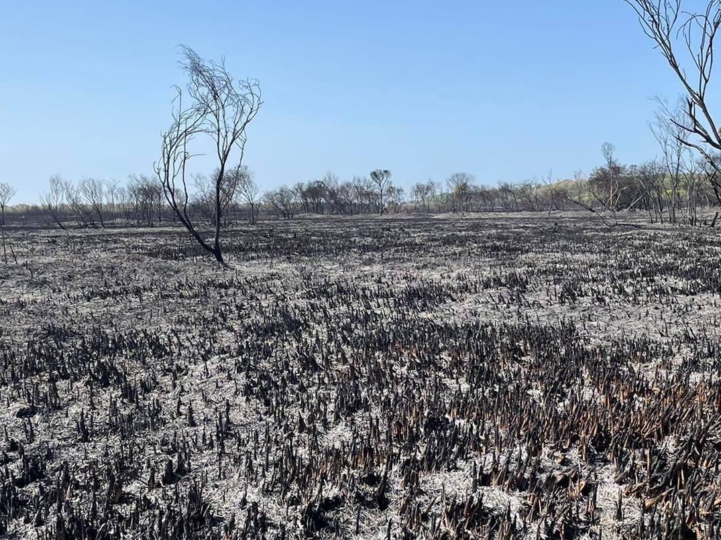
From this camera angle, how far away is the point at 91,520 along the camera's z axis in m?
4.42

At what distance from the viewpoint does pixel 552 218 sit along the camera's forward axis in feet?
173

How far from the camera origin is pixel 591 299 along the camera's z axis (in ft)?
42.7

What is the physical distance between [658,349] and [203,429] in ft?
20.0

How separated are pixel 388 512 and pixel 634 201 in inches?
2523

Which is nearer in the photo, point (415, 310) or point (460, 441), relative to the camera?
point (460, 441)

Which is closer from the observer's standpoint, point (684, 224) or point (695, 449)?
point (695, 449)

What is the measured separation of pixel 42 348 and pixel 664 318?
1033 cm

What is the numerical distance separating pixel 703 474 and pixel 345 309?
356 inches

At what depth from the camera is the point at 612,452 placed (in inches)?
203

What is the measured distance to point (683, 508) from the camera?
401cm

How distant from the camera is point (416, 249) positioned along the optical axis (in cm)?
2636

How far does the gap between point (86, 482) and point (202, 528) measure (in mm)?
1407

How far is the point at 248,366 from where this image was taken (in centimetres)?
886

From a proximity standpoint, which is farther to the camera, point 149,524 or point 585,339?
point 585,339

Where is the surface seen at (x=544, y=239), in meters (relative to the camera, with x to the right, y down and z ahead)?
(8.88, -1.47, 30.01)

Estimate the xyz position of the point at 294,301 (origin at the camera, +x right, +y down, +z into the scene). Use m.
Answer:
(-1.45, 0.69, 14.57)

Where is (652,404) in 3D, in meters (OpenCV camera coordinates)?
(2.85, 1.30, 6.11)

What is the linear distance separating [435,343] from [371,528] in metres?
5.44

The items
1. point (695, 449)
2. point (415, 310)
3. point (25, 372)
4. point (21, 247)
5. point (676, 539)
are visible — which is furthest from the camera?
point (21, 247)

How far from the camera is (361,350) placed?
9588mm

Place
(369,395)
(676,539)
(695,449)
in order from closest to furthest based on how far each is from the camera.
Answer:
(676,539) → (695,449) → (369,395)

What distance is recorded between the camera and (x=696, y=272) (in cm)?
1605
